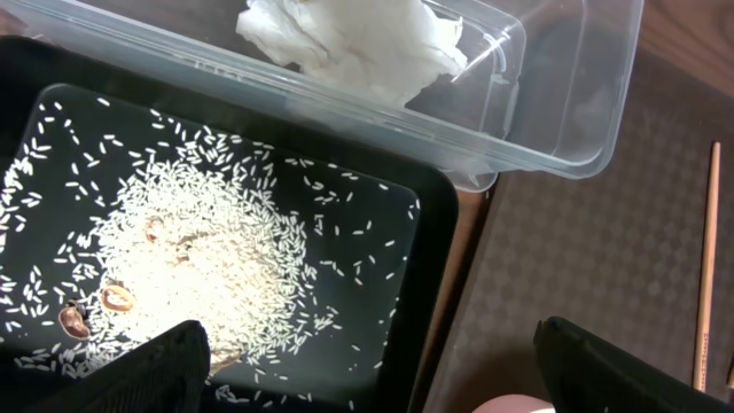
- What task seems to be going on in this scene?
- Picking items out of rice
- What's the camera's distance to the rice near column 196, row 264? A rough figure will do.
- ~23 cm
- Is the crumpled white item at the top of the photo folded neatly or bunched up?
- It is bunched up.
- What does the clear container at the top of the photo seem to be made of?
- It seems to be made of transparent plastic.
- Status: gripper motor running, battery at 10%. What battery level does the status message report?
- The battery level is reported as 10%.
